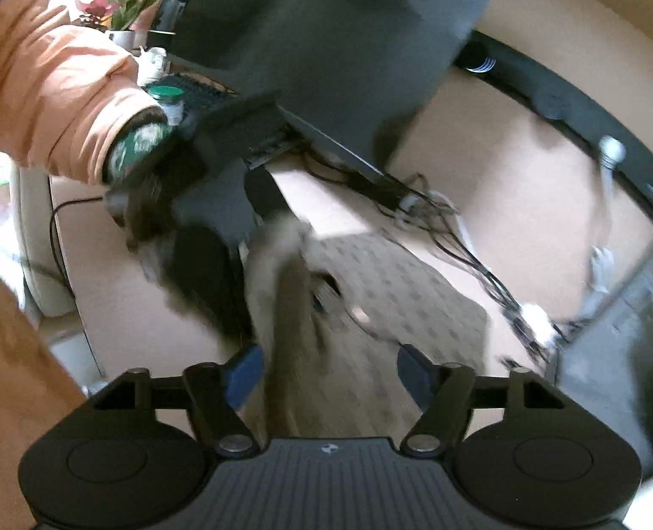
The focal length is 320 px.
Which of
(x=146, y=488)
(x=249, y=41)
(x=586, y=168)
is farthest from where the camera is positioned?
(x=249, y=41)

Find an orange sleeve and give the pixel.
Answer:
(58, 98)

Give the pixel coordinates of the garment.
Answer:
(411, 294)

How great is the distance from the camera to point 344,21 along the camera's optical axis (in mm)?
351

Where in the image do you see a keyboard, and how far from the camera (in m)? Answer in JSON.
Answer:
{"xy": [194, 89], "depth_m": 0.533}

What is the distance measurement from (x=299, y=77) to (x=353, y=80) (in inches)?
3.82

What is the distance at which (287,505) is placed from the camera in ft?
0.130

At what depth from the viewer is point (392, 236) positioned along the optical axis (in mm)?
473

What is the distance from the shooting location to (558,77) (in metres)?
0.320

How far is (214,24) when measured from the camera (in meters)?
0.496

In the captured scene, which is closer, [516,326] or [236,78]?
[516,326]

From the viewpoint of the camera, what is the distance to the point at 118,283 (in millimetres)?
236

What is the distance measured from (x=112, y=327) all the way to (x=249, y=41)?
1.693 ft

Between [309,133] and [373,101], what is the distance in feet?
0.356

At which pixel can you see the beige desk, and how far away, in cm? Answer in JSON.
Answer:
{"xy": [475, 158], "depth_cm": 46.6}

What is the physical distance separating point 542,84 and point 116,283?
59.4 cm

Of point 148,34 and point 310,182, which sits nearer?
point 310,182

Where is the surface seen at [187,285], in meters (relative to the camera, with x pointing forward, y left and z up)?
(0.172, 0.081, -0.011)

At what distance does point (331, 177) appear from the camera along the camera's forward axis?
1.775ft

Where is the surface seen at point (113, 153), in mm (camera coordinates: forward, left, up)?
(206, 174, 92)

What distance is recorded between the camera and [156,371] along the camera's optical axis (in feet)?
0.652
